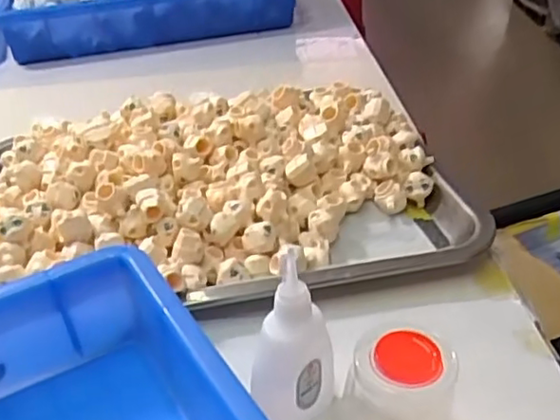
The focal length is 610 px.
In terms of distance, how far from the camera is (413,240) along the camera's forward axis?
1.395 ft

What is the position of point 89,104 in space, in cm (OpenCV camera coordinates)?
(-22.6, -12.2, 71.0)

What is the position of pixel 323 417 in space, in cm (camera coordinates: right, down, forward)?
(2.0, 10.0, 28.4)

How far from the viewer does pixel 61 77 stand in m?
0.687

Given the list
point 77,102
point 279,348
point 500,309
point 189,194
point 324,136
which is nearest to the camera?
point 279,348

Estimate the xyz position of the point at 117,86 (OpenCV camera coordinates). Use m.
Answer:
(-0.188, -0.138, 0.696)

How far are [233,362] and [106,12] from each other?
20.55 inches

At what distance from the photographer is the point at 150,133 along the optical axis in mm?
449

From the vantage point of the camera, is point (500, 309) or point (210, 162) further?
point (210, 162)

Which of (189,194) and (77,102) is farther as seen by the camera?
(77,102)

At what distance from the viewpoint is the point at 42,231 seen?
0.382 metres

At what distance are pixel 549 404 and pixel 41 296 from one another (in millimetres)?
262

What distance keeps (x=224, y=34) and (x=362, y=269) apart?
19.05 inches

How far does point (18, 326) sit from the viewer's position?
0.971ft

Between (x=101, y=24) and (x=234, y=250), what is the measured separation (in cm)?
44.9

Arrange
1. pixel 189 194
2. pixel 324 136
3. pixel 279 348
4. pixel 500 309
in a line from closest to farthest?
pixel 279 348
pixel 500 309
pixel 189 194
pixel 324 136

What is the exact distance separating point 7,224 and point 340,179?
0.232 m

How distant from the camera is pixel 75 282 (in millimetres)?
303

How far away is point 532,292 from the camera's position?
65.1 cm

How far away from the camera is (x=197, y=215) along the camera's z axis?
37.9 centimetres

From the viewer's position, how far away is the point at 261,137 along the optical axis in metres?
0.460

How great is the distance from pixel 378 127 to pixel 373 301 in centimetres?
16.3
